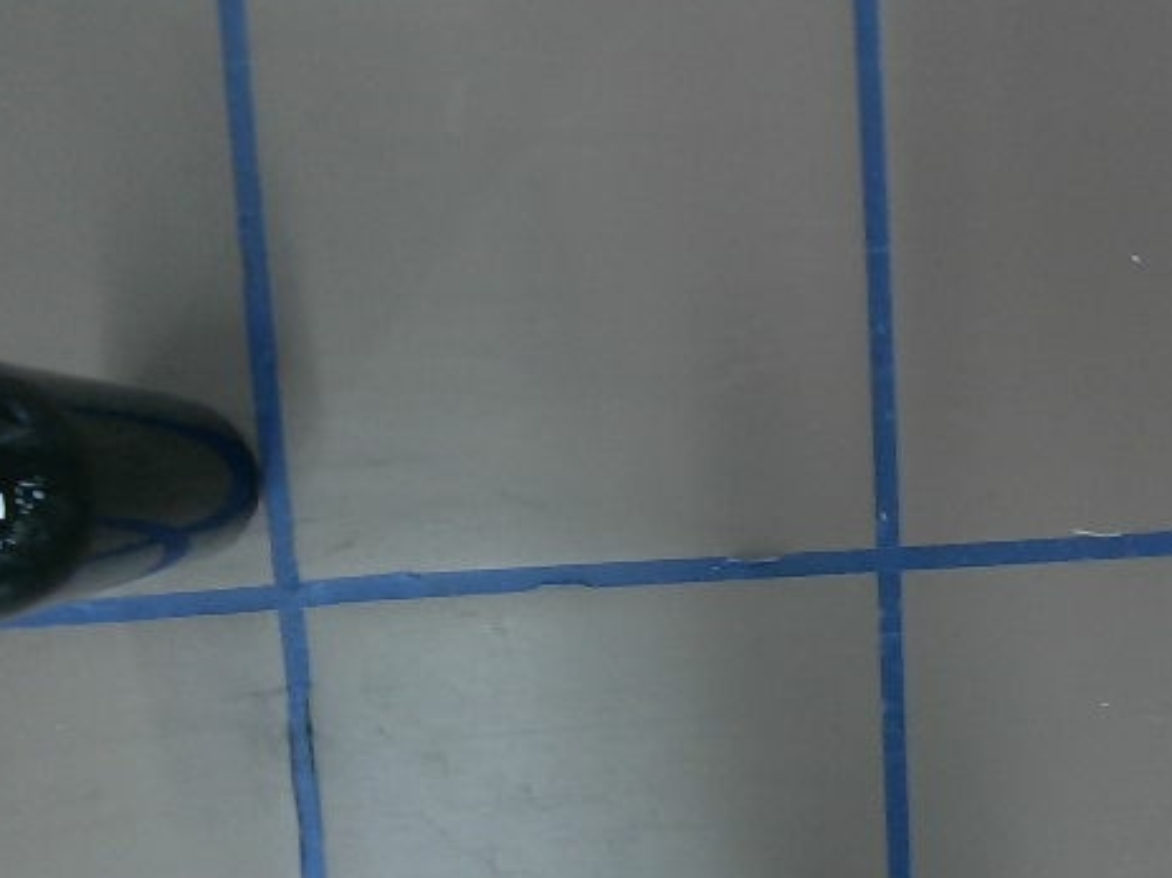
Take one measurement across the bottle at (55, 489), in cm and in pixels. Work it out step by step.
Real size: about 6.4 cm
Edges: (55, 375), (55, 595)
Size in the image = 595 - 375 = 220 px
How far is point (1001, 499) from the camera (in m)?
0.472
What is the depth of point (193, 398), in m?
0.457
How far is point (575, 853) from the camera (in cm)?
48.3
